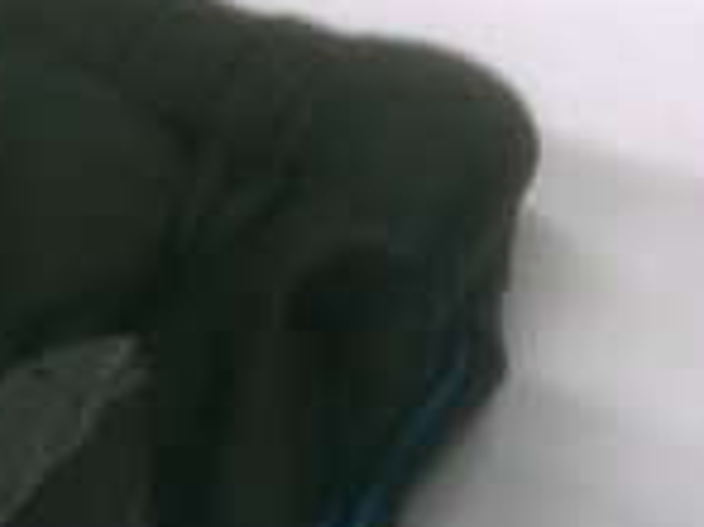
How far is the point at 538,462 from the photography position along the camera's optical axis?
0.571 ft

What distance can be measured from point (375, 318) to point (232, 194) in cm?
4.5

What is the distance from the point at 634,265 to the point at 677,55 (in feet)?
0.188

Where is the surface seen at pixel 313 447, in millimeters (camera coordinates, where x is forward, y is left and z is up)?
(176, 6, -31)

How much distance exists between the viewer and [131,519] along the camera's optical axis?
92 millimetres

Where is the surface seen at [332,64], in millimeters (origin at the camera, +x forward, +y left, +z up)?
(213, 3, 40)

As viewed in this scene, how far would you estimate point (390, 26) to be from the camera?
258mm

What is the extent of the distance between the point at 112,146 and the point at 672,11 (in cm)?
12.6

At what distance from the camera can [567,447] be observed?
6.85 inches

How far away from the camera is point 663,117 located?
0.214 meters

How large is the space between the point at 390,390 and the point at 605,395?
37 mm

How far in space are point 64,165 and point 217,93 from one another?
0.036 meters

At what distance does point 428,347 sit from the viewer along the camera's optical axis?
0.180m

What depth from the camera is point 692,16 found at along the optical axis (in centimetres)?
23.0

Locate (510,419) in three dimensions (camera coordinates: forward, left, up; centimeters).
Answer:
(18.1, -2.8, -2.7)

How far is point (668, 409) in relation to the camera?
0.173 metres

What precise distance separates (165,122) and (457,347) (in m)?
0.082

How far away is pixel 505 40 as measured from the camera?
0.242 metres
